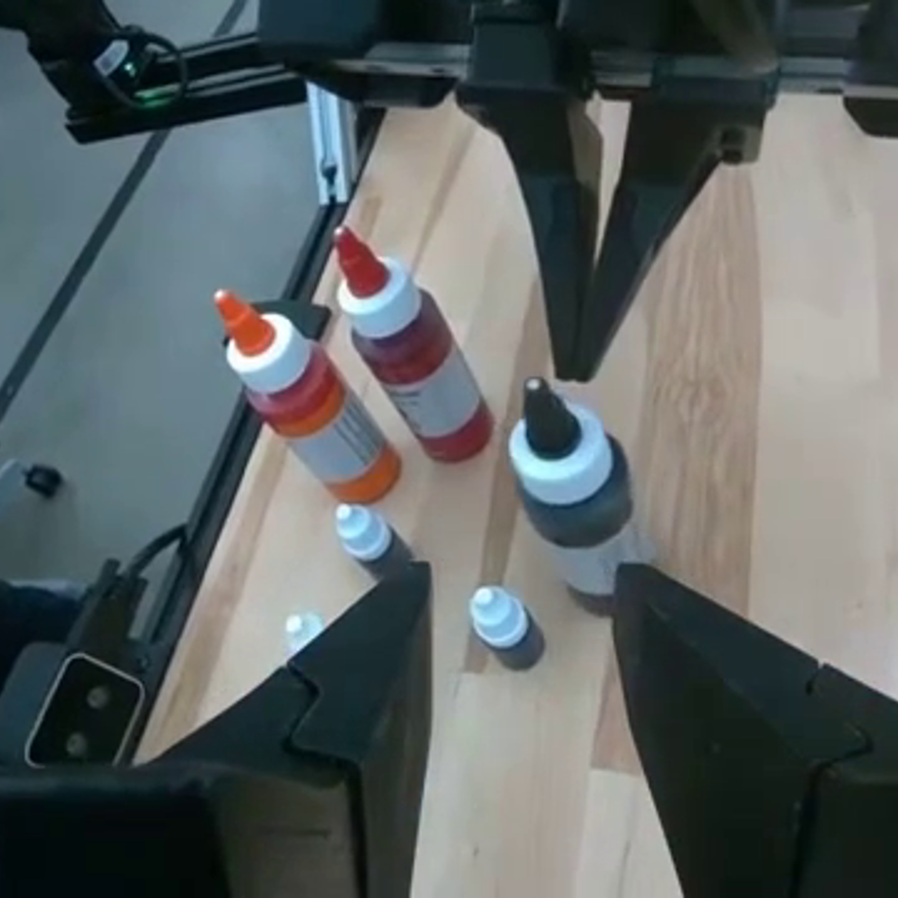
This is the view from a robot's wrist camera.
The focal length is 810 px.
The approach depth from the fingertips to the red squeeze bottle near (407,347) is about 19 cm.
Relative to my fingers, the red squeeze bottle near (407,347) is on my left.
